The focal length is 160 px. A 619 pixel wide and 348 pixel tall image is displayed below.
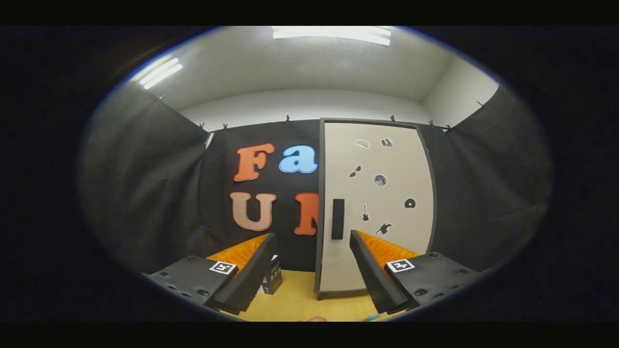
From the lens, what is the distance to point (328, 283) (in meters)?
0.441

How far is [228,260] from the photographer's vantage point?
0.278 ft

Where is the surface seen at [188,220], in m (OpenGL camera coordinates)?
(-0.810, -0.298, -0.767)

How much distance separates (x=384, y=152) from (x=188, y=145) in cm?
123.6

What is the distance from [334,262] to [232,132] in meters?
1.332

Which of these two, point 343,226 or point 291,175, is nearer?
point 343,226

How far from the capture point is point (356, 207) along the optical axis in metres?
0.497

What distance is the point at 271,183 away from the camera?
102.0 centimetres

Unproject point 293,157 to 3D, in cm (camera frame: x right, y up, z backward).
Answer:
(-13.0, 17.9, -108.2)

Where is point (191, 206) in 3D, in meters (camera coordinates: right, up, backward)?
(-0.815, -0.199, -0.824)

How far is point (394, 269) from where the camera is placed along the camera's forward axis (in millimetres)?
69

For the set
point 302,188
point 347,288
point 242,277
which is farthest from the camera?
point 302,188

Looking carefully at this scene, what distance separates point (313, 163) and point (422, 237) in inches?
32.49

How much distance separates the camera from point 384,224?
0.472 metres

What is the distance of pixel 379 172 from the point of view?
52.3cm

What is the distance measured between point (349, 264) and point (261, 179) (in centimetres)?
81.8

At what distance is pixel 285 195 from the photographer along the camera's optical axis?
98.6cm

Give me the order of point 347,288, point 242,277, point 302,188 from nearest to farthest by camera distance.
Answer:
point 242,277 → point 347,288 → point 302,188

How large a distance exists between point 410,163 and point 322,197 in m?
0.371

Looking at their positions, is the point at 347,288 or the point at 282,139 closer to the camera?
the point at 347,288

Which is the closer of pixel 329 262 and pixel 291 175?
pixel 329 262

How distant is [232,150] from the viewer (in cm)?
112.6

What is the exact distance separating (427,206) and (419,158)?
8.55 inches
